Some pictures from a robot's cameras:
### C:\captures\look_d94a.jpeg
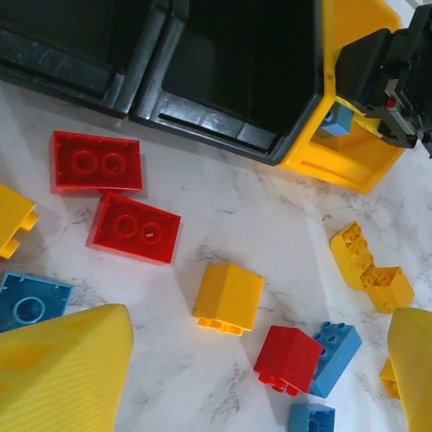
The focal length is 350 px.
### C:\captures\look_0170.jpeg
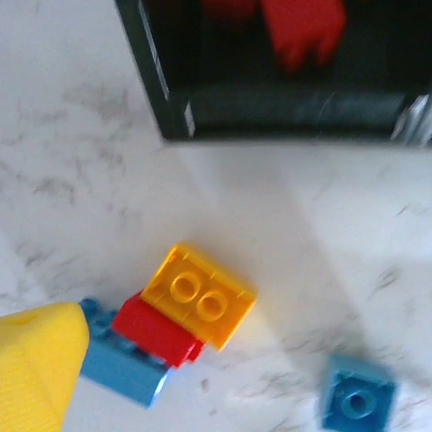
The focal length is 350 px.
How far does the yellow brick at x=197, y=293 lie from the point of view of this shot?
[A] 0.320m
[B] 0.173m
[B]
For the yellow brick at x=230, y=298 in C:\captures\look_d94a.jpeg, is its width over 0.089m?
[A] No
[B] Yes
[A]
